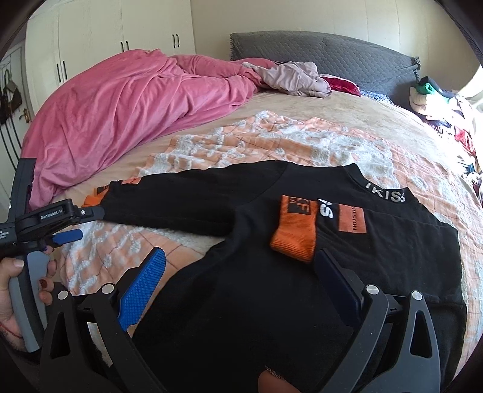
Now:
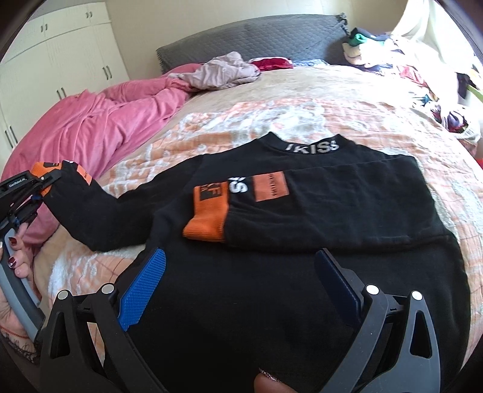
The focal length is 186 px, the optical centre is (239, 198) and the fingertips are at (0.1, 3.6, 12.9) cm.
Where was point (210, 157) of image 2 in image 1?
[294, 168]
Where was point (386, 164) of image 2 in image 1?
[438, 230]
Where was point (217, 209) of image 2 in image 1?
[305, 228]
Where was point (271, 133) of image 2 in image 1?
[355, 165]
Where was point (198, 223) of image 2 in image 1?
[287, 237]
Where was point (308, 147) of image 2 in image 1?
[383, 192]
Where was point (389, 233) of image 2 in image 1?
[428, 291]
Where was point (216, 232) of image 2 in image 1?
[305, 252]
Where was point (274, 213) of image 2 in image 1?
[354, 248]
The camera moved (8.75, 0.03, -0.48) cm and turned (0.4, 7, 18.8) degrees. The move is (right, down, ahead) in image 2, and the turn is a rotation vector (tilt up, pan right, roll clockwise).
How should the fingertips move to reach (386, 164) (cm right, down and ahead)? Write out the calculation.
In image 1: (438, 230)
Lens distortion: too large to triangulate
Depth ~ 21.5 cm
Right of the camera ~ 22.5 cm
Down from the camera ~ -5.2 cm
Offset = (right, down, depth) - fingertips = (22.5, -5.2, 21.5) - (0.1, 3.6, 12.9) = (22.4, -8.8, 8.6) cm
Between the fingers? no
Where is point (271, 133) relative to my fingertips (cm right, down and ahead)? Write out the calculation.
In image 1: (355, 165)
Lens distortion: too large to triangulate
Depth ~ 32.0 cm
Right of the camera ~ 5.7 cm
Down from the camera ~ -11.7 cm
Offset = (right, down, depth) - fingertips = (5.7, -11.7, 32.0) - (0.1, 3.6, 12.9) = (5.6, -15.3, 19.1) cm
Between the fingers? no
